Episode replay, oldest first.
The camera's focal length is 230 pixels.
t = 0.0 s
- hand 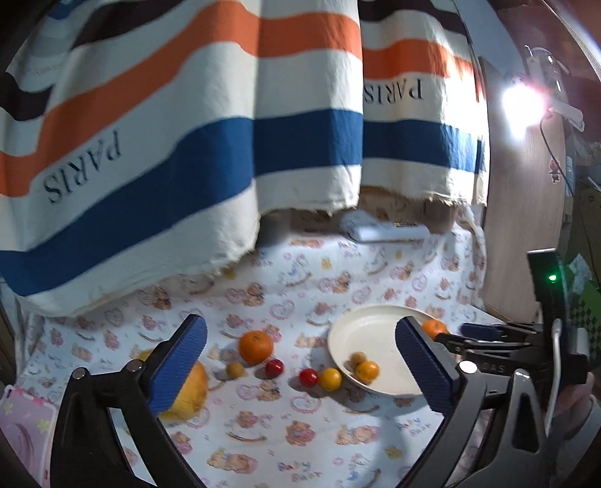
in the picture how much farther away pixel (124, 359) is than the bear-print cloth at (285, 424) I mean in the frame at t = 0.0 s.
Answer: 0.050 meters.
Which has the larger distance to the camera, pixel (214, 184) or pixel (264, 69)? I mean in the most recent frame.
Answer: Pixel (264, 69).
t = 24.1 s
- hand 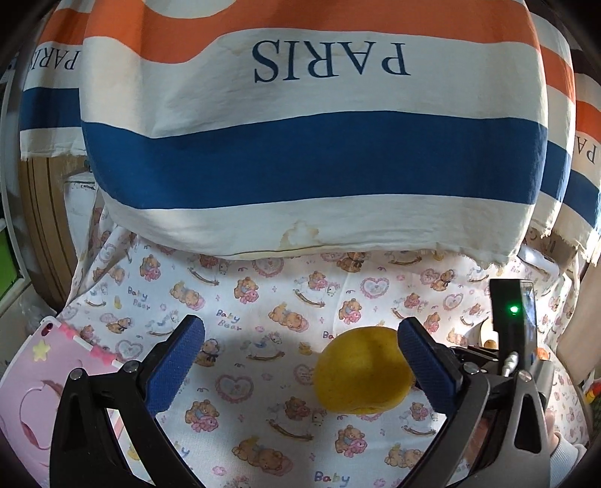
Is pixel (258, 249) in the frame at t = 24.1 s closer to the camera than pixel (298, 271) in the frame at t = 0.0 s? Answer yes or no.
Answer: Yes.
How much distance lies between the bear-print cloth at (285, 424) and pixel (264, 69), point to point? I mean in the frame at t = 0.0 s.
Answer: 0.393 meters.
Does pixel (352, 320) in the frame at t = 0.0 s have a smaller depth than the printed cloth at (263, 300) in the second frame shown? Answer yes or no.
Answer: No.
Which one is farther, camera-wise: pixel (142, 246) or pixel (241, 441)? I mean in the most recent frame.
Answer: Pixel (142, 246).
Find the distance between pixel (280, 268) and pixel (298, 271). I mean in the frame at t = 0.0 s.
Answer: 0.025 meters.
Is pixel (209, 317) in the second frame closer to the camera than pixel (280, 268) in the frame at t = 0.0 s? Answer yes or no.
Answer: Yes.
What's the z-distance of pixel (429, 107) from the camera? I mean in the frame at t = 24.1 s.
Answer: 0.130 meters.
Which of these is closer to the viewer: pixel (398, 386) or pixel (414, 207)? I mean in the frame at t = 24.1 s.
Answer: Pixel (398, 386).
